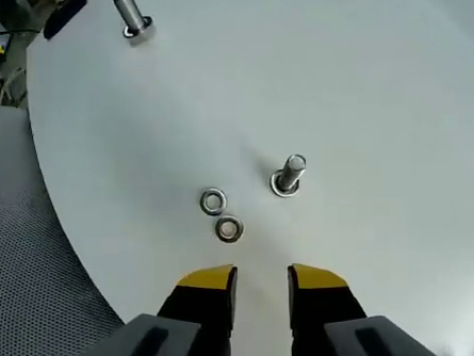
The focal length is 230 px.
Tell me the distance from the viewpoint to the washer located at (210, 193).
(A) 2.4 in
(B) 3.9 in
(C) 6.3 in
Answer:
C
